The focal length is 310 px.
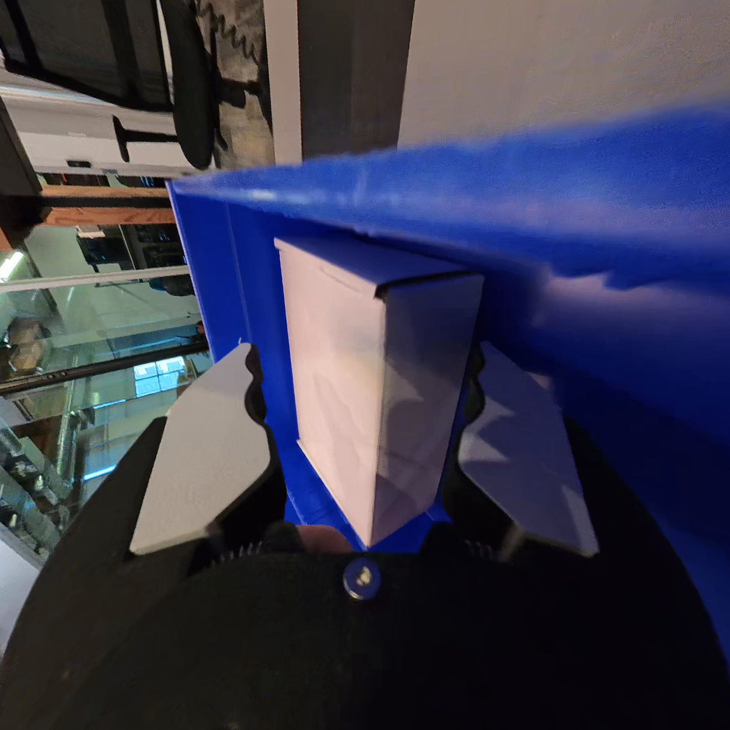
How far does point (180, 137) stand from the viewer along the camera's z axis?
136.1 cm

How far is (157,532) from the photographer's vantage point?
0.059 meters

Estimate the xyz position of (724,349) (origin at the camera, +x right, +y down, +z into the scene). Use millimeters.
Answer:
(92, -4, 78)

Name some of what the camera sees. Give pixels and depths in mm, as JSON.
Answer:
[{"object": "blue bin", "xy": [592, 221], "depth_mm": 39}]

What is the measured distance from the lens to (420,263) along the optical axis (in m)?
0.125

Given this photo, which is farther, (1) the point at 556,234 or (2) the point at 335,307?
(2) the point at 335,307

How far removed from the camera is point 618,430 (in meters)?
0.103

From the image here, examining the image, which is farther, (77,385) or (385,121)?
(77,385)

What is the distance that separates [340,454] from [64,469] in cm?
643.1

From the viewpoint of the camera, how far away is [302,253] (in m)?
0.140

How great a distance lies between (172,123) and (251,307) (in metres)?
4.120

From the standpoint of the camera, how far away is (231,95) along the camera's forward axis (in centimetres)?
124.9

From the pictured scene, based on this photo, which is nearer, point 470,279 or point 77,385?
point 470,279

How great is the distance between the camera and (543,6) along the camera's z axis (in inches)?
3.63

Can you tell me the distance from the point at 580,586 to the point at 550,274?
9.4 centimetres

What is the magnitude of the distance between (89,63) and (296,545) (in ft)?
6.712

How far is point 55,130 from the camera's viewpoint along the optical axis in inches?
105.99

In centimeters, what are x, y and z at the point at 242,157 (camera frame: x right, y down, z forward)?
(-99.2, -168.1, 247.8)
